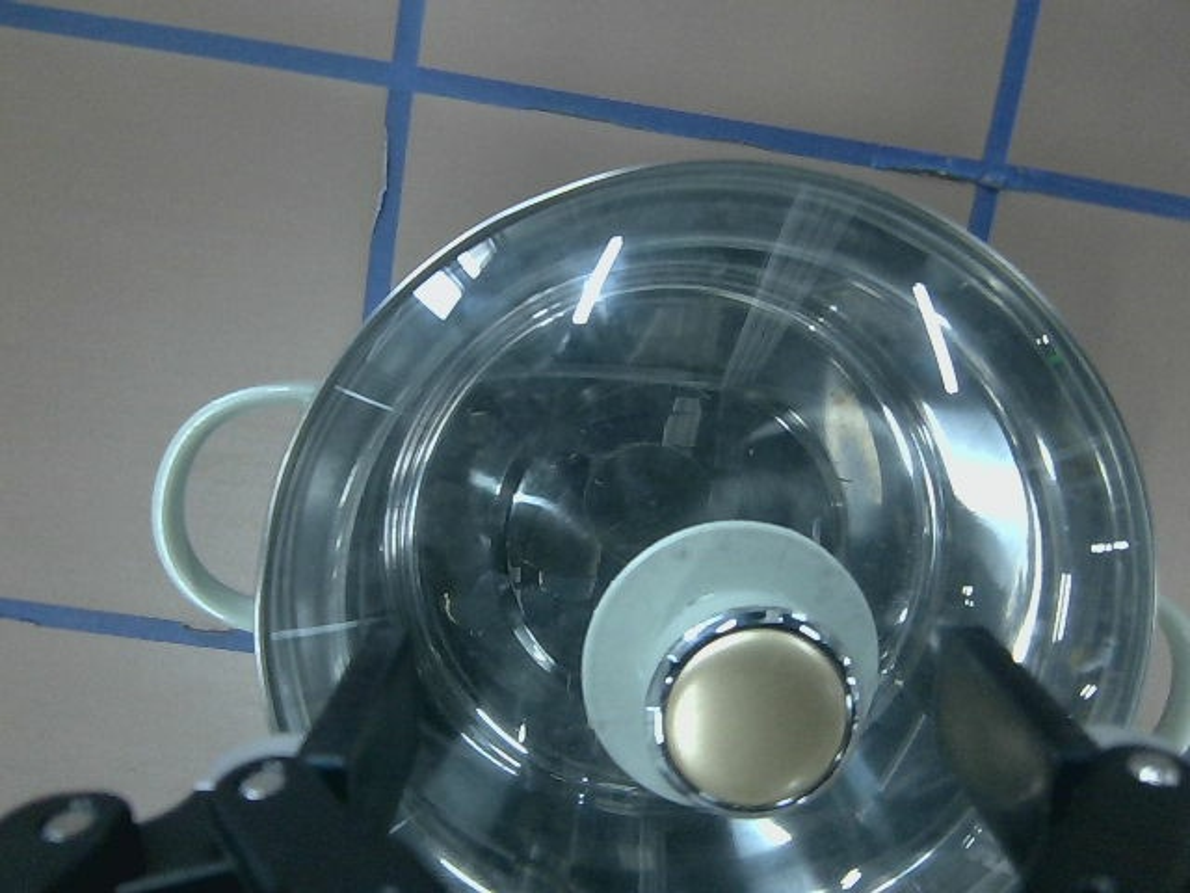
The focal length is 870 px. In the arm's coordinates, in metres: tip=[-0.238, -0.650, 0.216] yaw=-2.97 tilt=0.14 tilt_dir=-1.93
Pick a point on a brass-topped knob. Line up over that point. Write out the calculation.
Brass-topped knob: pixel (753, 698)
Going straight down, the gripper lands at: (659, 618)
Offset right in the image ≈ 0.018 m
Offset up in the image ≈ -0.013 m
Image right, in the arm's axes = (cos(yaw), sin(yaw)) = (cos(-2.97), sin(-2.97)) = (-0.985, -0.171)
Image up, in the arm's axes = (-sin(yaw), cos(yaw)) = (0.171, -0.985)
Move = offset right · image right + offset up · image up = 0.018 · (-0.985, -0.171) + (-0.013) · (0.171, -0.985) = (-0.020, 0.010) m
New position = tip + move = (-0.238, -0.650) + (-0.020, 0.010) = (-0.258, -0.640) m
Distance to move = √((-0.020)² + 0.010²) = 0.022 m
Lined up before moving (within 0.02 m)? 0.022 ≥ 0.02, so no
